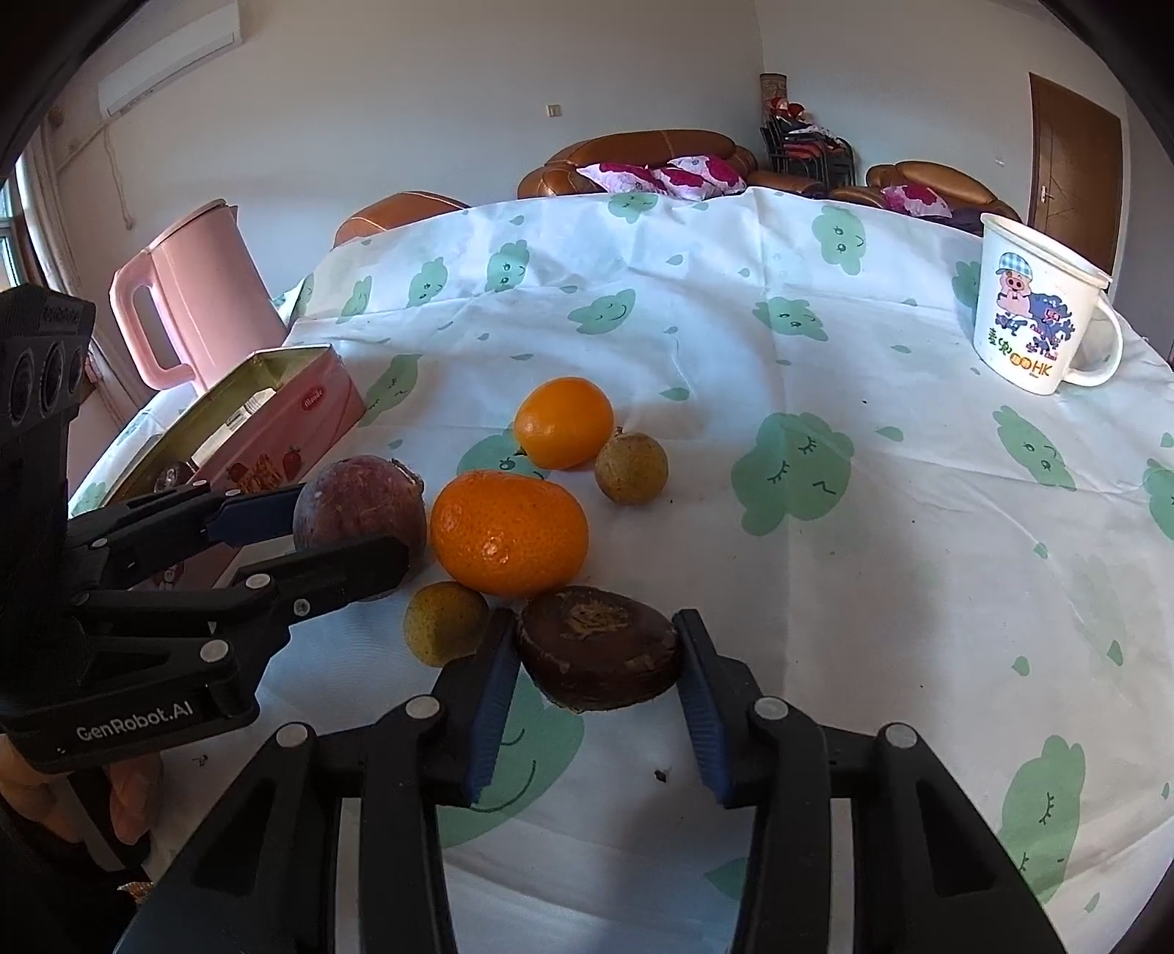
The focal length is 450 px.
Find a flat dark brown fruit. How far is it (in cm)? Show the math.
Pixel: (597, 648)
Edges: (520, 655), (678, 639)
Size in pixels = √((678 − 520)² + (655 − 639)²) = 159 px
Physical size ≈ 3.8 cm
Depth = focal length × physical size ÷ size in pixels = 450 × 3.8 ÷ 159 = 10.8 cm
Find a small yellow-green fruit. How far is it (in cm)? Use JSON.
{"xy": [445, 624], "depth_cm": 12.1}
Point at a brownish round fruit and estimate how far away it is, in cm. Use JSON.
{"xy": [631, 469], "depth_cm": 15.3}
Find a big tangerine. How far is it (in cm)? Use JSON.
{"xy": [509, 533], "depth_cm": 11.8}
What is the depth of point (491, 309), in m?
0.321
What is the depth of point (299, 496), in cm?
14.5
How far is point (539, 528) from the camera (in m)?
0.120
